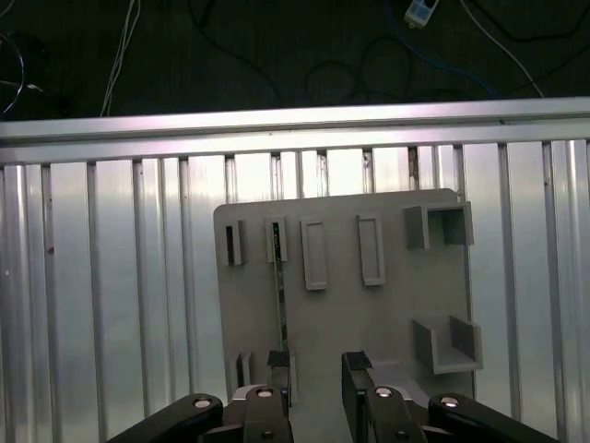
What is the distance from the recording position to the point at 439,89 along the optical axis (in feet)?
3.821

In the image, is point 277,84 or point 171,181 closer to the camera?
point 171,181

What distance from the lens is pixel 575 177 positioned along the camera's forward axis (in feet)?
1.045

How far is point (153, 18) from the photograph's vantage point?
1150 mm

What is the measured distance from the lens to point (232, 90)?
1.146 meters

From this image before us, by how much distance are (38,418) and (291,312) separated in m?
0.236

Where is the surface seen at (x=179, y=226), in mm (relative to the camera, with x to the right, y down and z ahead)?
(-99, 0, 314)

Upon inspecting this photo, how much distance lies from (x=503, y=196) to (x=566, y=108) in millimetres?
94

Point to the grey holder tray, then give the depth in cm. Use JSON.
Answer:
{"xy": [387, 315], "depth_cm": 30.6}

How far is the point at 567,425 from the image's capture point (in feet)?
1.029

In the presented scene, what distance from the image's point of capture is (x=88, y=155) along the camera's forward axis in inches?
12.27

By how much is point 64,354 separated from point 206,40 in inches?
43.14

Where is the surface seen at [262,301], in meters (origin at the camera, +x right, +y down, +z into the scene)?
(-0.027, 0.063, 0.305)

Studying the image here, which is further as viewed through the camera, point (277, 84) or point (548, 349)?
point (277, 84)

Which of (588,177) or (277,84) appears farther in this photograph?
(277,84)

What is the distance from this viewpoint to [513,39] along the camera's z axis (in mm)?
1178

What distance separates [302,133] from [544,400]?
313 mm

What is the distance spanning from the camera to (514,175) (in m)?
0.318
